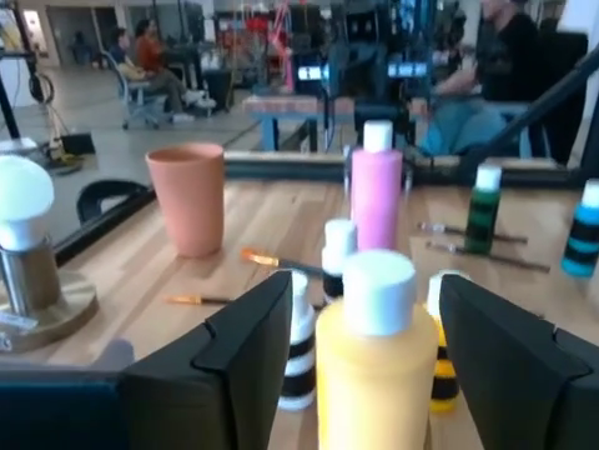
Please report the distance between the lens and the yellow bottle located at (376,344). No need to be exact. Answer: 145 millimetres
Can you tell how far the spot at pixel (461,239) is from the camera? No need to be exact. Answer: 512 millimetres
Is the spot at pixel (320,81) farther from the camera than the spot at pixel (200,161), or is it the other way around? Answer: The spot at pixel (320,81)
